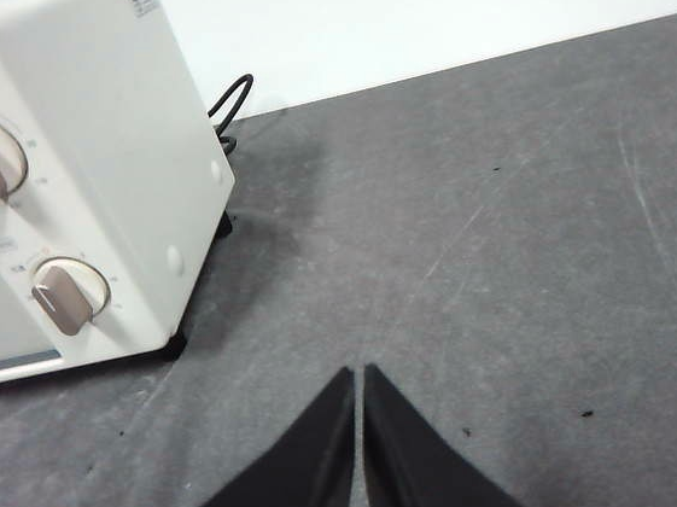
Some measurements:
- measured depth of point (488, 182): 0.415 metres.
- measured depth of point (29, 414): 0.331 metres.
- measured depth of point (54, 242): 0.267 metres.
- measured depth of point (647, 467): 0.206 metres.
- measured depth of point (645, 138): 0.408 metres.
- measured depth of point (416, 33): 0.643 metres.
